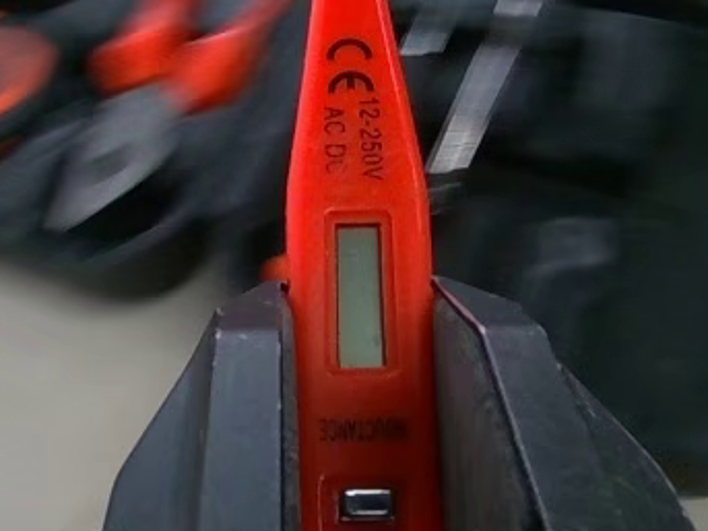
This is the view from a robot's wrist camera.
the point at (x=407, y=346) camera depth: 3.6 in
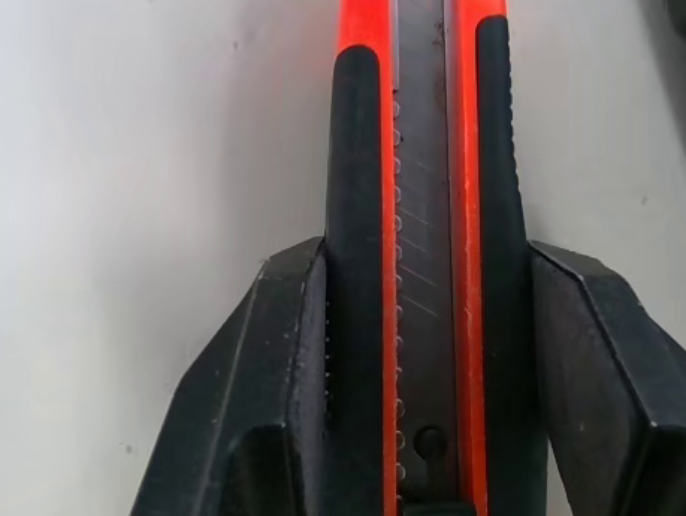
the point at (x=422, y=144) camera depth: 3.8 in
